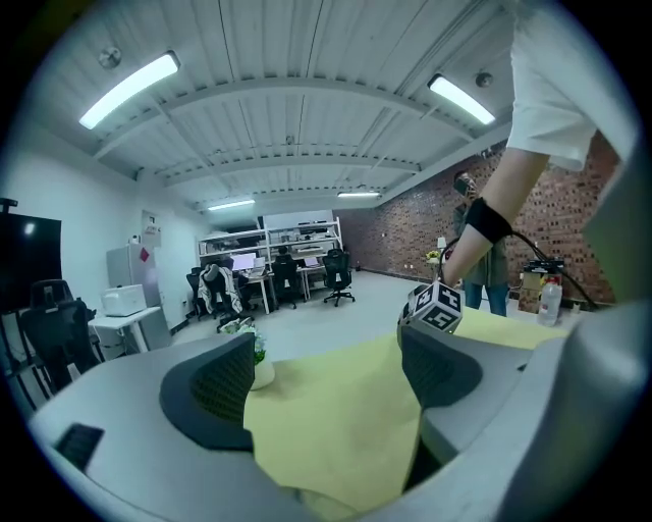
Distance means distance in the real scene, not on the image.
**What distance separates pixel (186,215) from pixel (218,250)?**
117.9 centimeters

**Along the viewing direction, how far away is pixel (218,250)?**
358.0 centimeters

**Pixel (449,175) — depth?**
226.8 centimeters

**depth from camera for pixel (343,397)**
28.7 centimeters

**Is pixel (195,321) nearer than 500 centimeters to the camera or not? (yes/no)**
Yes

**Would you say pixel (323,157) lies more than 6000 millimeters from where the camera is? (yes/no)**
No

